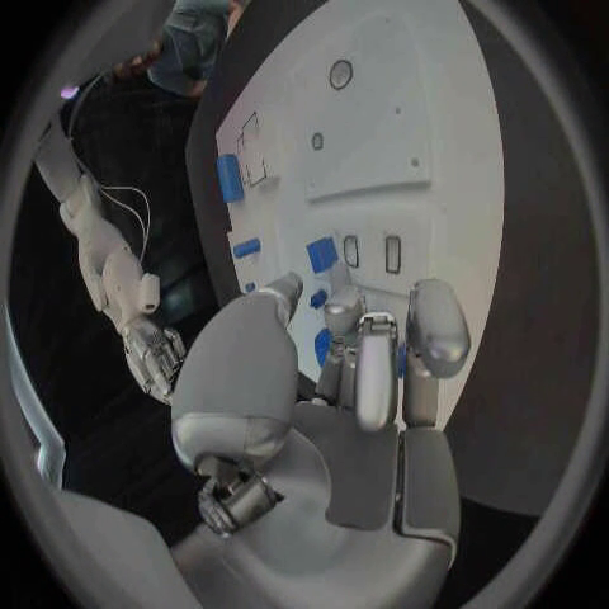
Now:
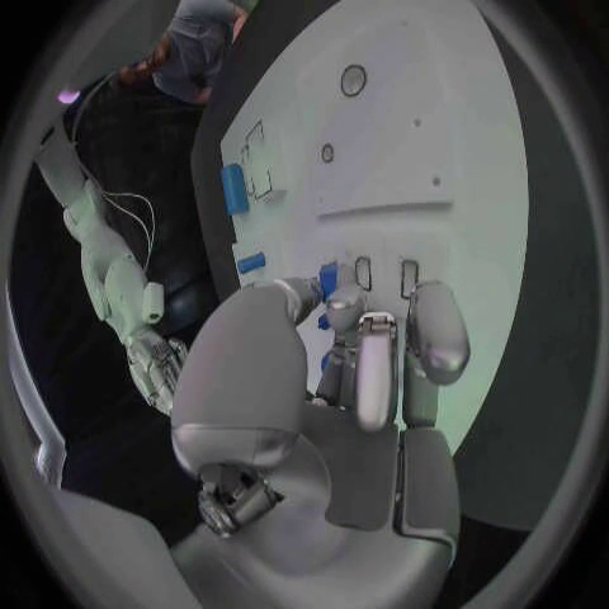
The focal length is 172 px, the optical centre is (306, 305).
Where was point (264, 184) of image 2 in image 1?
[259, 172]
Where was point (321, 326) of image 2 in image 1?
[313, 305]
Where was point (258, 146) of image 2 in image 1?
[252, 136]
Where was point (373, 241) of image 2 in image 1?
[359, 221]
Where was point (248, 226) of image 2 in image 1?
[243, 213]
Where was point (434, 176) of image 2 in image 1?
[413, 158]
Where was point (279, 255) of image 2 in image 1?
[273, 239]
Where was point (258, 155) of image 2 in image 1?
[252, 144]
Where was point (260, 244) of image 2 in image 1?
[255, 229]
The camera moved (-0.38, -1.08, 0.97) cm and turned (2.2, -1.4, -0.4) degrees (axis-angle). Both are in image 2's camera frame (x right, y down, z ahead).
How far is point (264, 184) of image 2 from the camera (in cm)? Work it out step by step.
Same point in image 1: (259, 172)
Lens distortion: too large to triangulate
Depth ≈ 16.5 cm
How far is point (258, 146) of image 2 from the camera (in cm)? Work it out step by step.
Same point in image 1: (252, 136)
Lens distortion: too large to triangulate
Depth ≈ 15.5 cm
